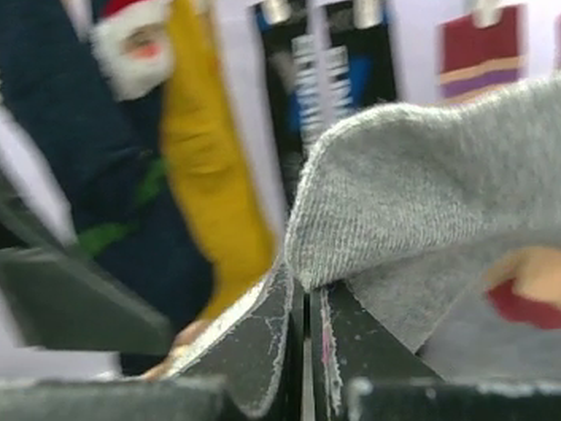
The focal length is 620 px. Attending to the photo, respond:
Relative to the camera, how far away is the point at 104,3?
1.122ft

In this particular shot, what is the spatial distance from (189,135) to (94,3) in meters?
0.140

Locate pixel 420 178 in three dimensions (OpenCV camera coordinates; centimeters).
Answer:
(2.7, -0.6, 11.7)

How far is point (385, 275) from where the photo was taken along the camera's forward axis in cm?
12.8

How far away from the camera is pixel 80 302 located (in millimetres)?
251

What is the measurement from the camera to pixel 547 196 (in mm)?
127

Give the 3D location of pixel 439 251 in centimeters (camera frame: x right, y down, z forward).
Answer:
(3.4, 0.9, 13.0)

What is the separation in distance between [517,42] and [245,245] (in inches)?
10.95

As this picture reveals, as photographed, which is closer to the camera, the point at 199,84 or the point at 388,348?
the point at 388,348

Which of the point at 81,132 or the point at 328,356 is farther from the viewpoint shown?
the point at 81,132

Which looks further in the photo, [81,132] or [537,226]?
[81,132]

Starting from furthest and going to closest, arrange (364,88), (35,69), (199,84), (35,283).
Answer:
(364,88), (199,84), (35,69), (35,283)

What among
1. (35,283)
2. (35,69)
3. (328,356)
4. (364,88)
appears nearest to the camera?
(328,356)

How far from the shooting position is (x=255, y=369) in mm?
82

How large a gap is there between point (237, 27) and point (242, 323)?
1.973 ft

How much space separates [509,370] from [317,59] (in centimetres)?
38.7

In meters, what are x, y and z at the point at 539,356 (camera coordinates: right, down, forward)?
(0.280, 0.158, 0.660)

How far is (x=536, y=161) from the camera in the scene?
0.399 ft

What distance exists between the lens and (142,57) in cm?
38.2

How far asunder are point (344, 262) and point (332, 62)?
0.427 m

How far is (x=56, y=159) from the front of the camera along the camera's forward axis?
32.3 centimetres

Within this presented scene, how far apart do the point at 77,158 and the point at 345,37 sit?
0.890 ft

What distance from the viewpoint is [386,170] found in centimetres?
11.3
